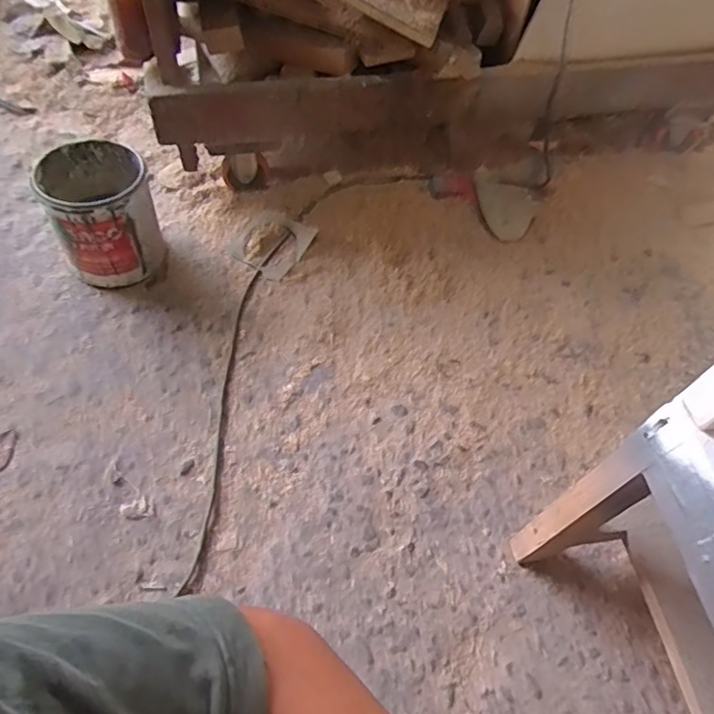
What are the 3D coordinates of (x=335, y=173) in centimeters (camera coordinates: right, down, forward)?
(-4.7, -40.0, 119.6)

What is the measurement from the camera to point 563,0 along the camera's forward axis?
3.048ft

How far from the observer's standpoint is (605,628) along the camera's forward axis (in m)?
0.784

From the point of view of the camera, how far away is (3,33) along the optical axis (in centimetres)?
151.6

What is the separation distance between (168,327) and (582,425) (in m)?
0.768

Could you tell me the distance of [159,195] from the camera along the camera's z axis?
1.203 m

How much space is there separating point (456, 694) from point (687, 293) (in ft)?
2.930

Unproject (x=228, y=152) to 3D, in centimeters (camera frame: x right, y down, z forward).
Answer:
(-25.9, -41.3, 110.3)

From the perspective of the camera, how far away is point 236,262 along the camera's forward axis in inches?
43.66

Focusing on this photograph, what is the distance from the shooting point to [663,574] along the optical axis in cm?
71.1

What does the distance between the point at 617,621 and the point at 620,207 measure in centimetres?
87.7

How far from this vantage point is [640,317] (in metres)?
1.089

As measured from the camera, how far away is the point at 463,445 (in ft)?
3.016

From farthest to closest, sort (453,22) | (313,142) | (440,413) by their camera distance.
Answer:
(313,142), (453,22), (440,413)

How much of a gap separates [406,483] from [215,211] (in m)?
0.717

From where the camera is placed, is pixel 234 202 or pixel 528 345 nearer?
pixel 528 345

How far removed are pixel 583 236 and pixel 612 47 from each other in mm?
355

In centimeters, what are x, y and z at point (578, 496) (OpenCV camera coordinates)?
(25.3, 15.9, 62.6)

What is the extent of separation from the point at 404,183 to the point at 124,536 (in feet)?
2.898

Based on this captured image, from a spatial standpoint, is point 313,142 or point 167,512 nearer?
point 167,512

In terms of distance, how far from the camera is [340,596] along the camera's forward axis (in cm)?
77.7

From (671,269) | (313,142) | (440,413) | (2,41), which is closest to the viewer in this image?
(440,413)

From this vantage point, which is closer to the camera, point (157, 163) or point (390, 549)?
point (390, 549)
